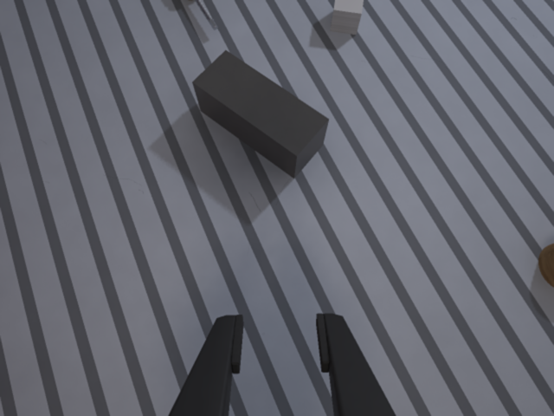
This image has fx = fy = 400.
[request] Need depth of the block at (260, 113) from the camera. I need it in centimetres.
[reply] Roughly 32.3 cm.
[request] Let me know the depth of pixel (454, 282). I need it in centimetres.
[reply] I'd say 32.1 cm.
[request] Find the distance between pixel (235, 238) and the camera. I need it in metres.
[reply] The camera is 0.331 m from pixel (235, 238).
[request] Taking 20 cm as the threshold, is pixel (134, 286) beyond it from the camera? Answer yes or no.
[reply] yes
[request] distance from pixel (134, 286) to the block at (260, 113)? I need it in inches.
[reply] Looks like 6.7 in.
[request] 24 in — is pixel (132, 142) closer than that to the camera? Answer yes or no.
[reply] yes
